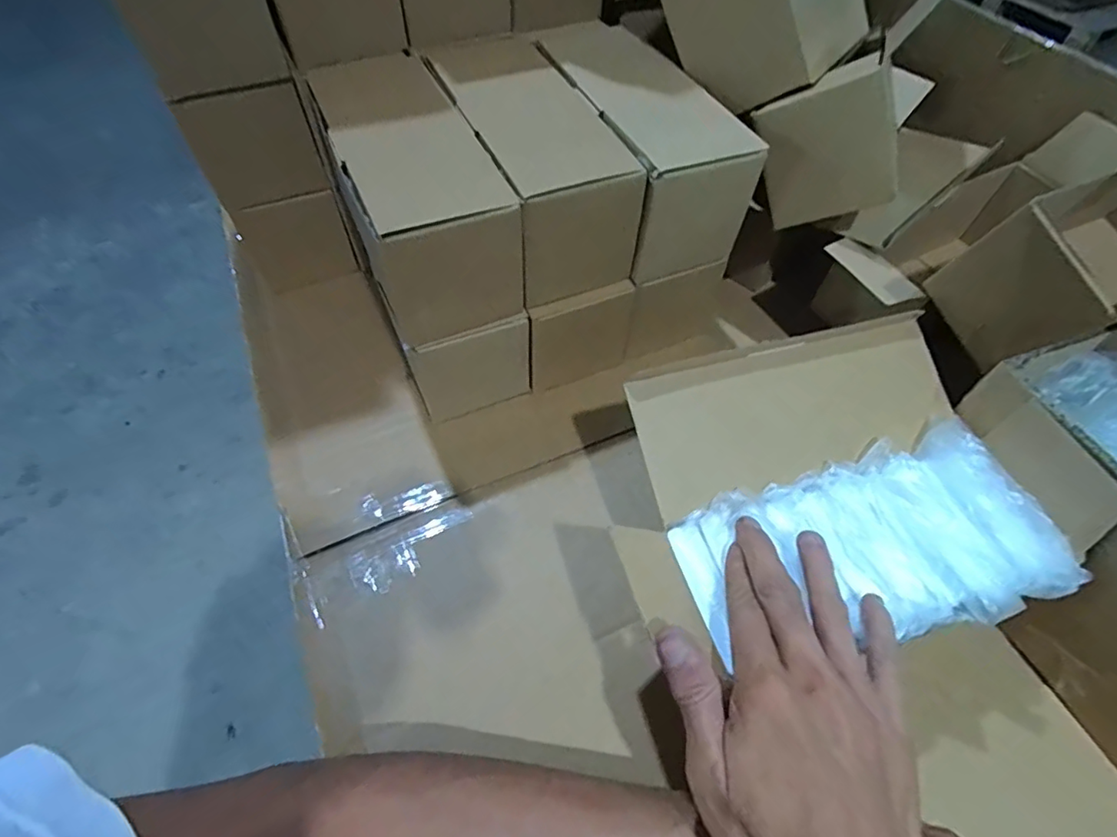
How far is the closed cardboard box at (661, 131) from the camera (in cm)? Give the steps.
Endpoints: (596, 23), (693, 269)
True size ≈ 22.5 cm
Size in the image = sqrt((693 - 596)^2 + (269 - 23)^2) = 264 px
Focal length ≈ 550 px
Distance from the camera = focal length * true size / size in the image = 550 * 22.5 / 264 = 46.9 cm
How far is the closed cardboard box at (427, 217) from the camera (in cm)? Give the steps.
Endpoints: (376, 57), (479, 328)
True size ≈ 22.4 cm
Size in the image = sqrt((479 - 376)^2 + (328 - 57)^2) = 290 px
Distance from the camera = focal length * true size / size in the image = 550 * 22.4 / 290 = 42.5 cm
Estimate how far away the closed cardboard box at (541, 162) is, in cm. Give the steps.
Endpoints: (502, 39), (601, 288)
True size ≈ 22.0 cm
Size in the image = sqrt((601 - 502)^2 + (288 - 39)^2) = 268 px
Distance from the camera = focal length * true size / size in the image = 550 * 22.0 / 268 = 45.1 cm
